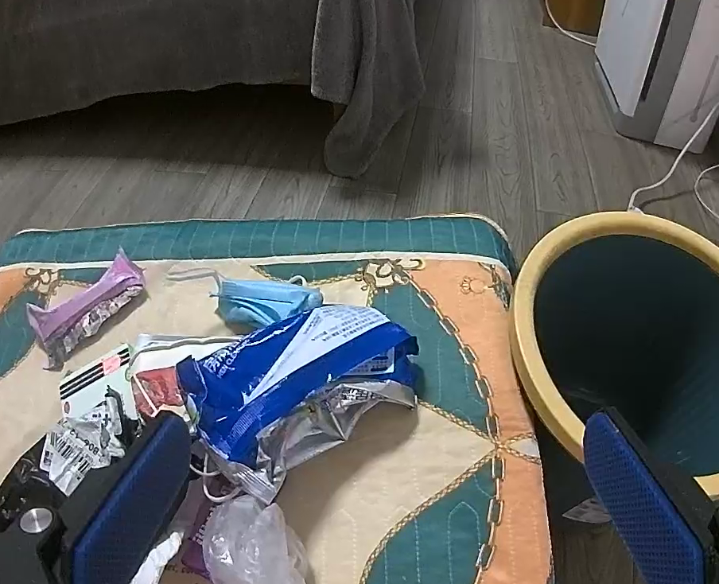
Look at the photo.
1. Let me check the distance from pixel column 376, row 375 to pixel column 25, row 267. Measure in inches.
14.5
2. Say the depth of pixel column 25, row 267. Measure in inches.
15.9
3. Give the depth of pixel column 464, row 479 relative to the camera. Measure in inches.
11.1
4. Say how far pixel column 464, row 479 is from pixel column 528, row 208. Measure in inches.
23.9
5. How much is the distance from pixel column 549, row 462 to pixel column 632, row 307? Measure in inches.
8.2
6. Depth to pixel column 376, row 375, please. Measure in inches.
11.5
7. Does pixel column 528, row 208 appear closer to the camera than pixel column 549, row 462 in this picture? Return a boolean.
false
8. Need depth of pixel column 632, row 307 from the camera. Measure in inches.
17.4
